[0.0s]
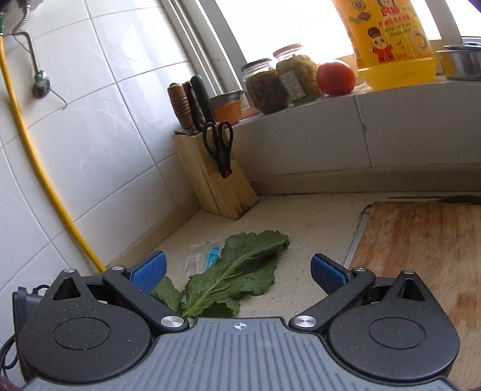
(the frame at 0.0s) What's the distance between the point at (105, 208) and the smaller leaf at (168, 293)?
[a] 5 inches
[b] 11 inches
[b] 11 inches
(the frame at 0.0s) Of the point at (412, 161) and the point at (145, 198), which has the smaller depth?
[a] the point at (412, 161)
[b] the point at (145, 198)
[a] the point at (412, 161)
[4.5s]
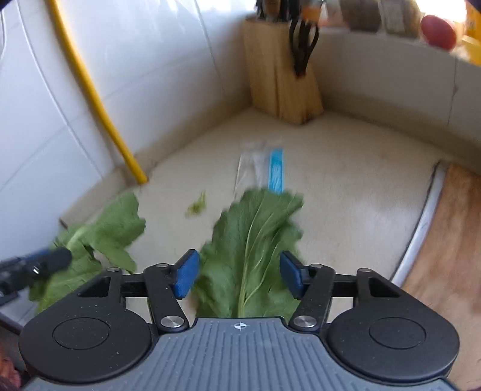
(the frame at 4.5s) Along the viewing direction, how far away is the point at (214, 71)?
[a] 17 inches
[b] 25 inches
[a] 17 inches
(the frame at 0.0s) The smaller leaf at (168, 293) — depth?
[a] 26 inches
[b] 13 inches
[b] 13 inches
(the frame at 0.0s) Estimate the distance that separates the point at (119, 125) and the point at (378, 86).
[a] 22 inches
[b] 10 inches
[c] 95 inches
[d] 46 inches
[a] 22 inches
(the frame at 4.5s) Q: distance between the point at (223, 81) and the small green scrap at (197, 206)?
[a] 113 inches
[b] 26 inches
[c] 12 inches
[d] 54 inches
[c] 12 inches
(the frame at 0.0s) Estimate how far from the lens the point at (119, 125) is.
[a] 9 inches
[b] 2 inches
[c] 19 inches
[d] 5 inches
[c] 19 inches
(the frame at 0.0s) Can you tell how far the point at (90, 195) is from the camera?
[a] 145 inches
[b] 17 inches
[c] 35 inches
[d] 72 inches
[b] 17 inches
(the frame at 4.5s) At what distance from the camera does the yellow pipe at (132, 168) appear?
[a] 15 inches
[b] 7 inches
[a] 15 inches
